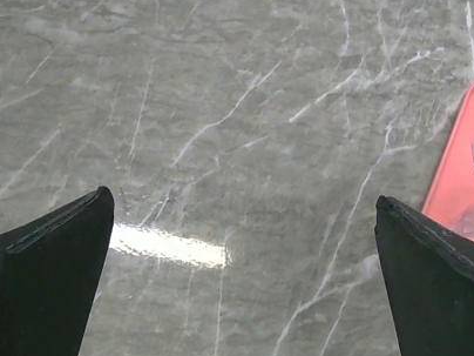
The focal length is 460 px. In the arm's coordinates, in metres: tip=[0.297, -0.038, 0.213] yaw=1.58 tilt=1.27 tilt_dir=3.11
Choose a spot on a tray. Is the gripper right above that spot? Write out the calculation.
Tray: pixel (456, 188)
Going straight down, the gripper lands at: (217, 278)
Offset right in the picture ≈ 0.193 m
Offset up in the picture ≈ 0.077 m
Picture right, in the arm's axes = (cos(yaw), sin(yaw)) = (cos(1.58), sin(1.58)) = (-0.009, 1.000)
Picture up, in the arm's axes = (-sin(yaw), cos(yaw)) = (-1.000, -0.009)
Move = offset right × picture right + offset up × picture up = 0.193 × (-0.009, 1.000) + 0.077 × (-1.000, -0.009) = (-0.079, 0.192) m
Goal = tip + move = (0.297, -0.038) + (-0.079, 0.192) = (0.218, 0.154) m
Length of the move = √((-0.079)² + 0.192²) = 0.208 m
Lined up (within 0.02 m)? 0.208 ≥ 0.02, so no
